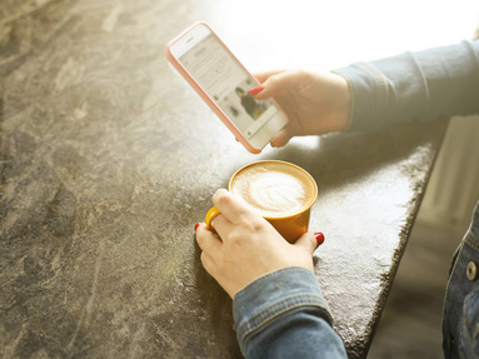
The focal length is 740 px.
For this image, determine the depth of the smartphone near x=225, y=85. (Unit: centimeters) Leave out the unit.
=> 78.1
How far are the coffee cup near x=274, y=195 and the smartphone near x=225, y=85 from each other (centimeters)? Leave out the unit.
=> 16.5
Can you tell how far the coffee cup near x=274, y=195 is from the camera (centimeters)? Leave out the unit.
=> 66.7
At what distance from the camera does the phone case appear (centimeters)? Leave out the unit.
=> 76.2
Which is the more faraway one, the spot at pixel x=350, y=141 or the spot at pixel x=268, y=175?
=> spot at pixel x=350, y=141
